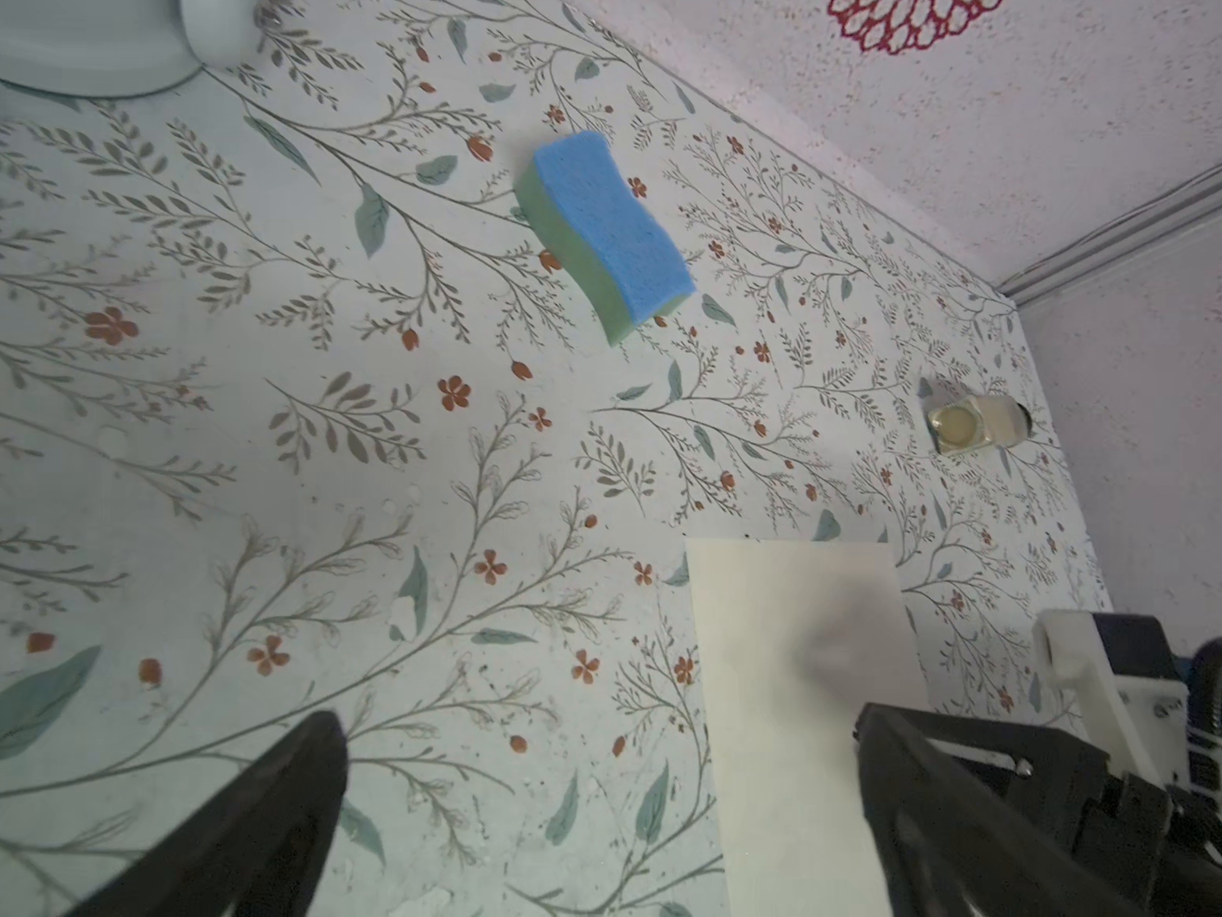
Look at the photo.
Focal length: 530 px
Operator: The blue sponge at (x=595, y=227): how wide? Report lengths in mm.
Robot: 59
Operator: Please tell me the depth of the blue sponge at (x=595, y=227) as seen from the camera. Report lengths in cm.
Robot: 29.9
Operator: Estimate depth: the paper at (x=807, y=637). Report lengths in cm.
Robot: 32.6
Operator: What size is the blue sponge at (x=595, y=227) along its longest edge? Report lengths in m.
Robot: 0.107
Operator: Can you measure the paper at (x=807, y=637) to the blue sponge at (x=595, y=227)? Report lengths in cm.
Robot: 26.1
